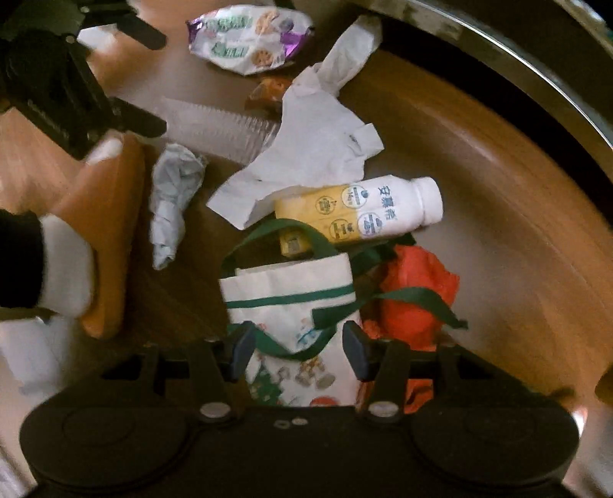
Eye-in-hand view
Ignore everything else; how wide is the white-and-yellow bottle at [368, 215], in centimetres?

4 cm

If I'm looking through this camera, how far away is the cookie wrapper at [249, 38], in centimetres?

26 cm

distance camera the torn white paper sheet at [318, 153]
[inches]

10 in

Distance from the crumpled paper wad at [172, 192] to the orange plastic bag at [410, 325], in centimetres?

26 cm

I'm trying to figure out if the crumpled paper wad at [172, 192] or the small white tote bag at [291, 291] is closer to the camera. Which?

the small white tote bag

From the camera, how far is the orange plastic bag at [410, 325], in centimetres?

19 cm

